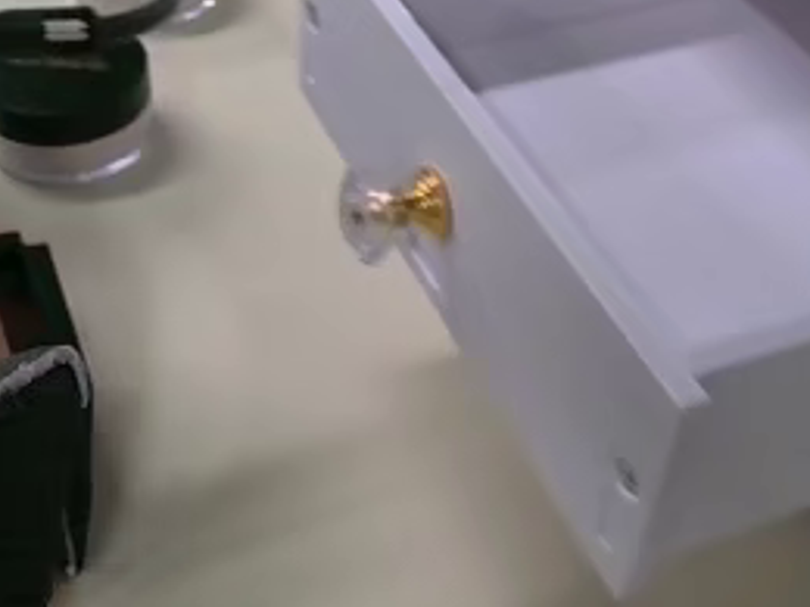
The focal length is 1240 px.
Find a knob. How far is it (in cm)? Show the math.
Location: (378, 219)
Edges: (340, 221), (449, 212)
Size in the image = sqrt((449 - 340)**2 + (221 - 212)**2) = 109 px
Actual size ~ 2.0 cm
Depth = focal length * actual size / size in the image = 1240 * 2.0 / 109 = 22.8 cm
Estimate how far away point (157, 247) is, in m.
0.35
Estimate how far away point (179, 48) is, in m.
0.43
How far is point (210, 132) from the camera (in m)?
0.40
